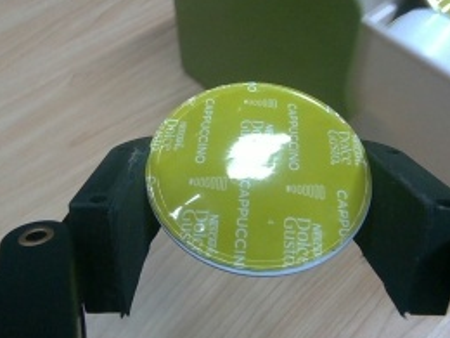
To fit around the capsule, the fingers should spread 2 in.
